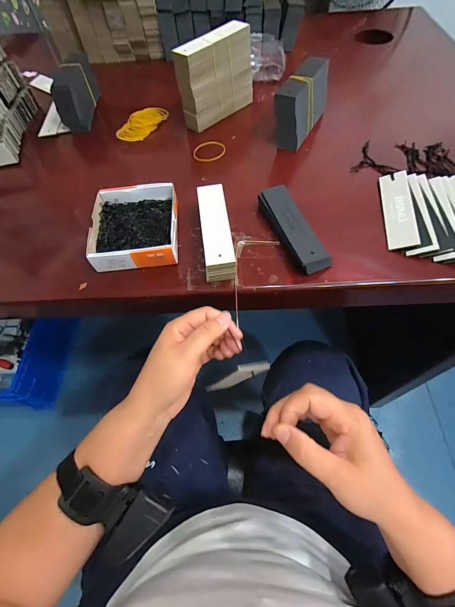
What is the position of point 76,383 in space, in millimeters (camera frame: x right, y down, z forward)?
(-554, 295, 1109)

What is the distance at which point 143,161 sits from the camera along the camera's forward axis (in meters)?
0.484

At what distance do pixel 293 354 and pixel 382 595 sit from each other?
33.7 centimetres

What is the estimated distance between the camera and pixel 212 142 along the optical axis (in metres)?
0.470

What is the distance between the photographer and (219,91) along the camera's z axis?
477 mm

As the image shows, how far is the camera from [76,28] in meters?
0.603

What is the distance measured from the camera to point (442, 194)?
0.373 m

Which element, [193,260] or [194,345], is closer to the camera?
[194,345]

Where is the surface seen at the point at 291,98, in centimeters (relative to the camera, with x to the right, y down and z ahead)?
(8.6, -27.4, 40.4)

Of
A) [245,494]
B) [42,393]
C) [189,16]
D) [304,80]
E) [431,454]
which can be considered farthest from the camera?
[42,393]

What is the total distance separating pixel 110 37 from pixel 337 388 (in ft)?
2.633

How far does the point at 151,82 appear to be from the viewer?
651mm

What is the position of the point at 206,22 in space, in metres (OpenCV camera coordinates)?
(-0.041, -0.543, 0.583)

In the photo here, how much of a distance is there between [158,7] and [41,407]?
3.698 ft

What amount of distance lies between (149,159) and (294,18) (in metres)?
0.420

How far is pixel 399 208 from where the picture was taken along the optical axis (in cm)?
37.3

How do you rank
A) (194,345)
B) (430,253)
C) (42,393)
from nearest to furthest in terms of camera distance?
(194,345)
(430,253)
(42,393)

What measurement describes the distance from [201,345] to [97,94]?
1.847ft

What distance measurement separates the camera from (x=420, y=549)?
0.220 m

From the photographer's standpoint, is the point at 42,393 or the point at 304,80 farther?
the point at 42,393

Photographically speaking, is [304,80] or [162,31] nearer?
[304,80]

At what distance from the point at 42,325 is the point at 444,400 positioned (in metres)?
1.308

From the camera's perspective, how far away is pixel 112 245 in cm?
35.8
